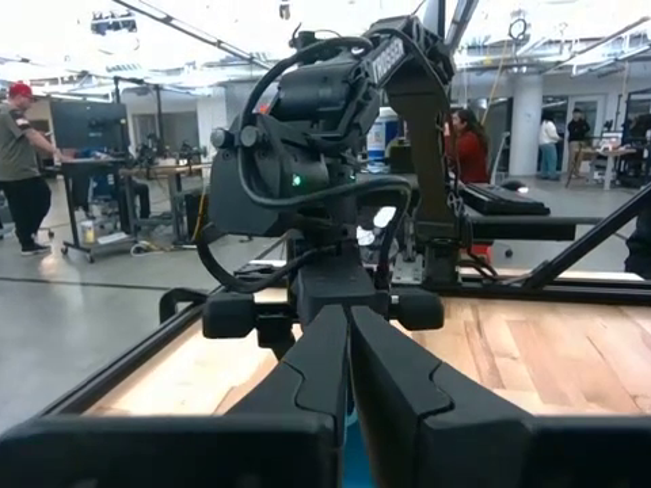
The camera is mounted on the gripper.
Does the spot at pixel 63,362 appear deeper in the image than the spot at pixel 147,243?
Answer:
Nope
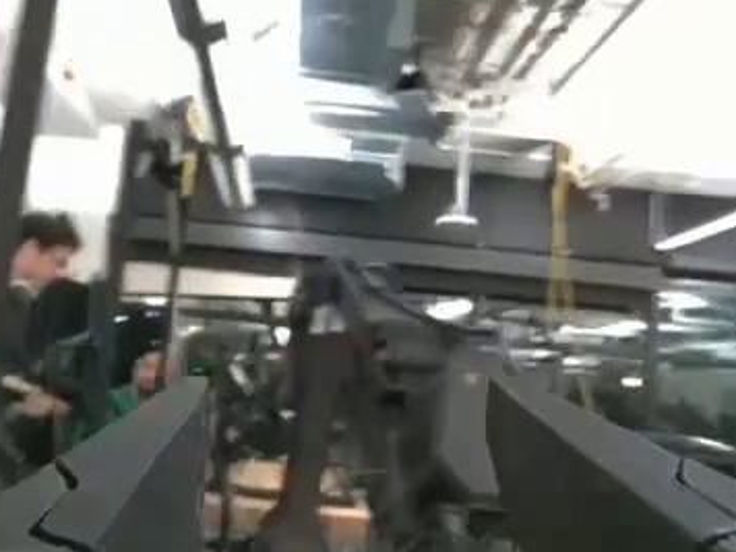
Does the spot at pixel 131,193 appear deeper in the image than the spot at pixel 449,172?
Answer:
Nope
